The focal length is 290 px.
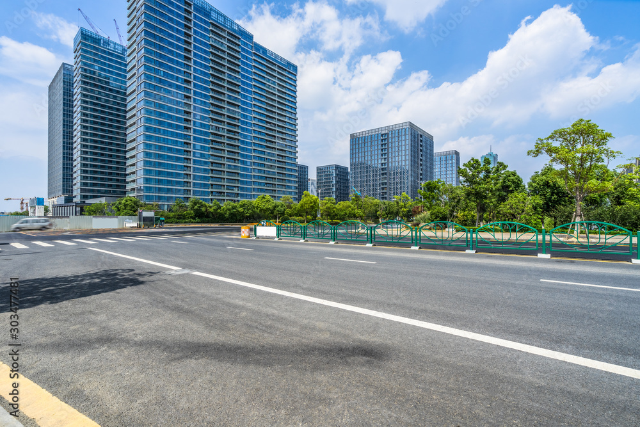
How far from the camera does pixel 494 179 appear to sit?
86.9ft

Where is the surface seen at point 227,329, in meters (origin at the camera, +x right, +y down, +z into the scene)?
(-1.32, 1.66, 4.09)

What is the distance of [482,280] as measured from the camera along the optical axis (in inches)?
283

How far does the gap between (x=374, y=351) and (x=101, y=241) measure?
22.6 metres

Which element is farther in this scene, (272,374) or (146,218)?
(146,218)

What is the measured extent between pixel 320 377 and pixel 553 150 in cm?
2319

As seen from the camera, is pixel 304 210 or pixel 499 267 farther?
pixel 304 210

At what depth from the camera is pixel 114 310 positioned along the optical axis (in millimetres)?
4980

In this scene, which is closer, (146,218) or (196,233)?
(196,233)

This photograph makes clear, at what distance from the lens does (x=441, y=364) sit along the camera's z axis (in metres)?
3.08

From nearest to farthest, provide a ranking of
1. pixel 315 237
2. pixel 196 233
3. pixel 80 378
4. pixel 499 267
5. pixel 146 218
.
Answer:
pixel 80 378, pixel 499 267, pixel 315 237, pixel 196 233, pixel 146 218

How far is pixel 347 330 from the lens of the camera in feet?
13.2

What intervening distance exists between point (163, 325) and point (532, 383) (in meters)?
4.65

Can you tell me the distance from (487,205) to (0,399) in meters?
32.1

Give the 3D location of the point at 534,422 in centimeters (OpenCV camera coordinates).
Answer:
(167, 162, 223)

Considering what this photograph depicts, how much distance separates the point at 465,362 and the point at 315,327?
1.94 metres

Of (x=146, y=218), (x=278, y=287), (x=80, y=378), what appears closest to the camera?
(x=80, y=378)

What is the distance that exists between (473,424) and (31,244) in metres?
24.5

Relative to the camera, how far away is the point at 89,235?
27234 mm

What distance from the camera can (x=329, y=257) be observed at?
462 inches

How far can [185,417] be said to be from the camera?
2.32 metres

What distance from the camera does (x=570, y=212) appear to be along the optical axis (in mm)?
28031

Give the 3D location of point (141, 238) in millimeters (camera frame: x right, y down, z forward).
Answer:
(-14209, 1983, 22719)
